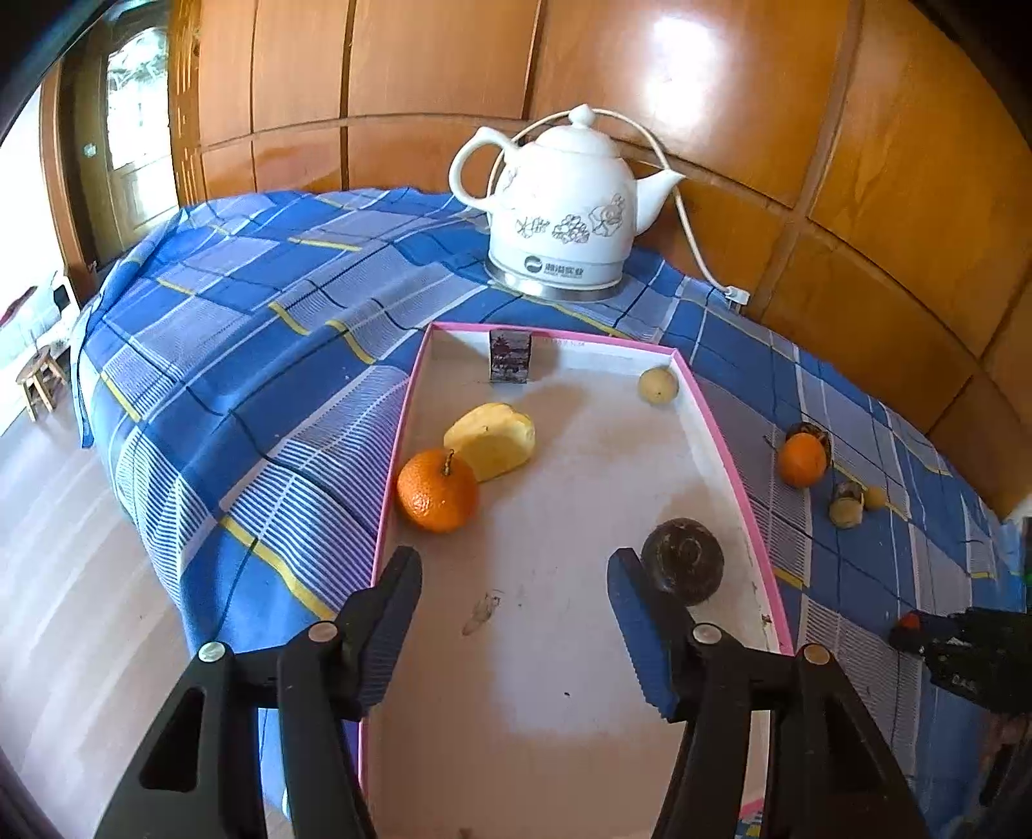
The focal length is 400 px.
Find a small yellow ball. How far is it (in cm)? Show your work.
Pixel: (658, 384)
Endpoints: (650, 368), (666, 405)
Span in pixels = √((666 - 650)² + (405 - 368)²) = 40 px
Actual span ≈ 2.9 cm
Distance from the camera = focal length · actual span / span in pixels = 400 · 2.9 / 40 = 29.0 cm
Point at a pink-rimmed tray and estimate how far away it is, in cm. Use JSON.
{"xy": [710, 420], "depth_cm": 23.5}
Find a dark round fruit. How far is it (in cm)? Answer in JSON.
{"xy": [684, 560], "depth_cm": 17.1}
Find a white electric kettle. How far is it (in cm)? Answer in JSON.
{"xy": [568, 207], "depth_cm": 30.2}
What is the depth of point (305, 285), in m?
0.317
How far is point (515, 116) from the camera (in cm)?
41.5
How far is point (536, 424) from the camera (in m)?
0.251
